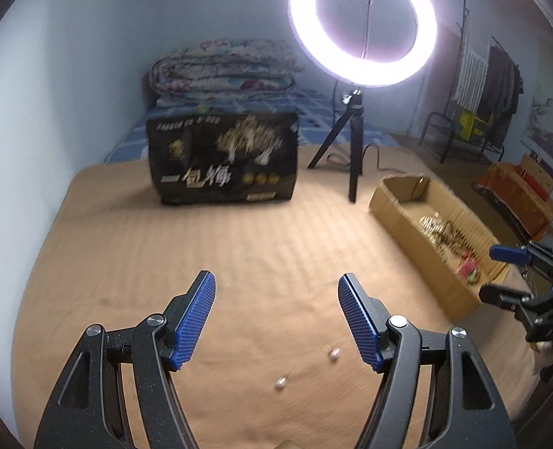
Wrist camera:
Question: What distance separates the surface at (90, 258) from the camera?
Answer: 24.9 cm.

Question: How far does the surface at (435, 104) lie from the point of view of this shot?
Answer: 163.4 cm.

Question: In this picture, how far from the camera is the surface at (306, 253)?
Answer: 30.4 cm.

